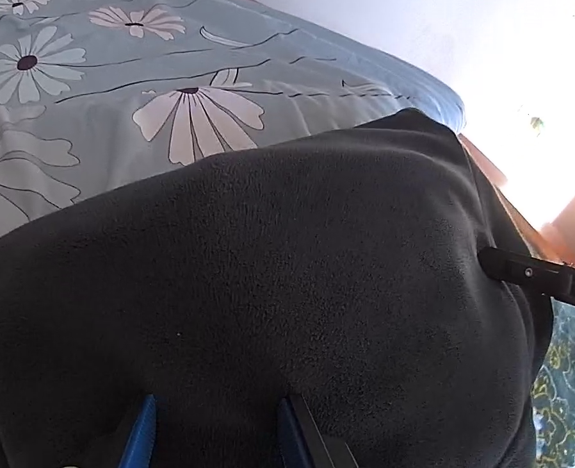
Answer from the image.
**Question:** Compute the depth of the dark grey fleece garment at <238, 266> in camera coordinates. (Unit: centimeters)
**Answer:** 12.2

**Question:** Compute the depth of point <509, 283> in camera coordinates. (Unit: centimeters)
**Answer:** 19.5

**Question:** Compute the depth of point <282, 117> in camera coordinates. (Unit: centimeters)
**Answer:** 35.9

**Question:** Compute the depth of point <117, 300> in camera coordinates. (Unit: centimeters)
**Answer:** 10.8

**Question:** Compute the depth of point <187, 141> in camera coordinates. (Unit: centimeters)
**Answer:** 30.3

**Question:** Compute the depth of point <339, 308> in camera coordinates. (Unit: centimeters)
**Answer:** 12.9

